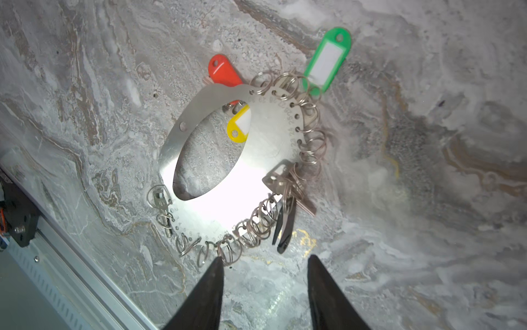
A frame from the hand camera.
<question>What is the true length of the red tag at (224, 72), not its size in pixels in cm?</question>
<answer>3.4 centimetres.</answer>
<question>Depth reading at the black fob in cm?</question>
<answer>16.5 centimetres.</answer>
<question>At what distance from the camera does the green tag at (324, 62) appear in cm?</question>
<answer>14.6 centimetres.</answer>
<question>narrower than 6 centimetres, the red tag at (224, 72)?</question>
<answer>Yep.</answer>
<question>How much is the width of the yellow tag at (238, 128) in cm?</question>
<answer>1.9 centimetres.</answer>
